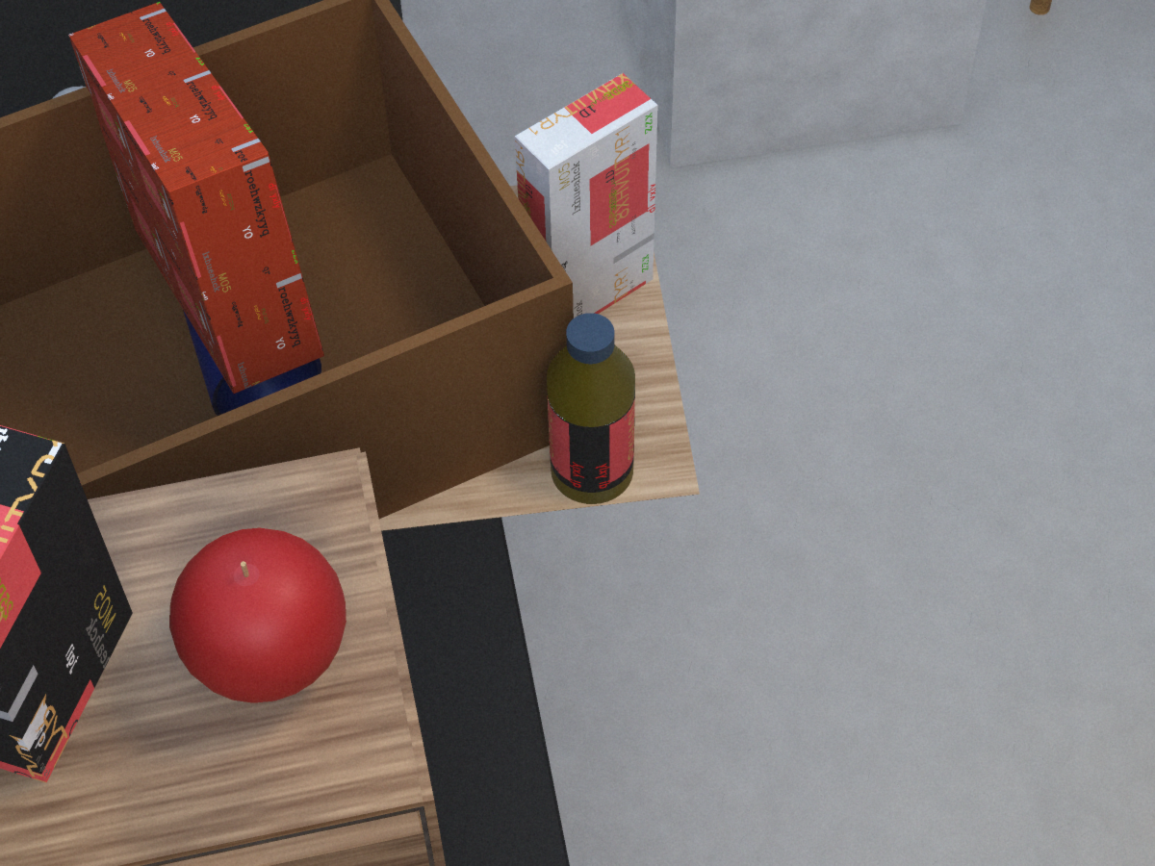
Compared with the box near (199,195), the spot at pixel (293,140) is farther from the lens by 0.28 m.
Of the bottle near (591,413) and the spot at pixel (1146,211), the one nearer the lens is the bottle near (591,413).
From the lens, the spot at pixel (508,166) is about 2.68 m away.
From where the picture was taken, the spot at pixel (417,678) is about 1.32 m away.
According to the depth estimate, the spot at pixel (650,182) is 1.40 m from the camera.
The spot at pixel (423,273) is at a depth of 1.50 m.
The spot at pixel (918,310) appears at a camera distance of 2.54 m.
